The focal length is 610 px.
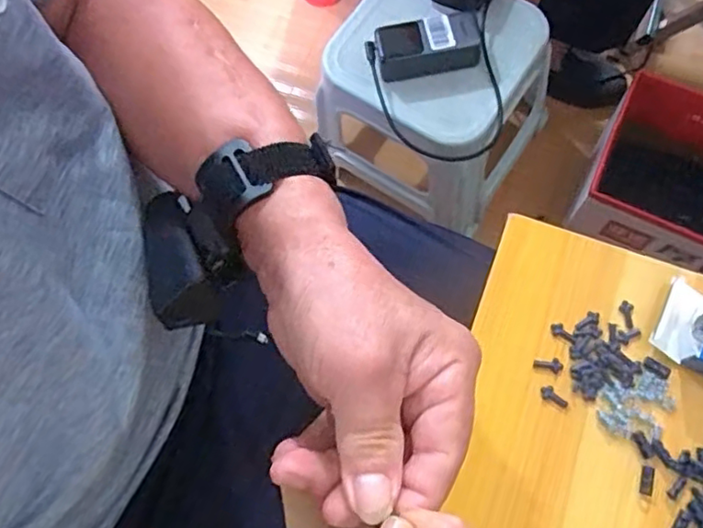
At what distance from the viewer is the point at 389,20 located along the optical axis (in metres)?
0.783

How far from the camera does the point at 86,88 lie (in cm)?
27.3

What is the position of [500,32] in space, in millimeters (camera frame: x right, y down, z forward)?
(207, -321, 809)

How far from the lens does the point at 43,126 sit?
10.05 inches

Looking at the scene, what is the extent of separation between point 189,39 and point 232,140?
6.5 cm

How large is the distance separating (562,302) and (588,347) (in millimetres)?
37

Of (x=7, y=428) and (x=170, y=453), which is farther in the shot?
(x=170, y=453)

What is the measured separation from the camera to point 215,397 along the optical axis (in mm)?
436

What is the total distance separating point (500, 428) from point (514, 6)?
0.616 meters

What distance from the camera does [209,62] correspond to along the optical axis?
0.309 meters

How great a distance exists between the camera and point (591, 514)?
1.325 ft

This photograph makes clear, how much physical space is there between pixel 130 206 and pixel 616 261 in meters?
0.341

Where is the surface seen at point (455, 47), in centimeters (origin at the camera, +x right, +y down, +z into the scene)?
(13.3, -27.6, 74.8)

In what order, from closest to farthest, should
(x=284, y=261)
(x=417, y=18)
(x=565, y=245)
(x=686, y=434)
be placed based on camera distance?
(x=284, y=261) → (x=686, y=434) → (x=565, y=245) → (x=417, y=18)

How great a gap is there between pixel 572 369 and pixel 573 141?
0.707 metres

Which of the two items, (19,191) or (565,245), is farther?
(565,245)

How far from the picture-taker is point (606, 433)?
415mm

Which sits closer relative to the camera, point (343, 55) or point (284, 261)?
point (284, 261)

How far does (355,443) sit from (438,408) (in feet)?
0.114

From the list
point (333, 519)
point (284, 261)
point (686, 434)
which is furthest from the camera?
point (686, 434)

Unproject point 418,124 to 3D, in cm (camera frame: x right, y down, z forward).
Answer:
(8.7, -18.0, 76.5)

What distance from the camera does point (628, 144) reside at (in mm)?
975

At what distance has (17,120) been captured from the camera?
243 mm
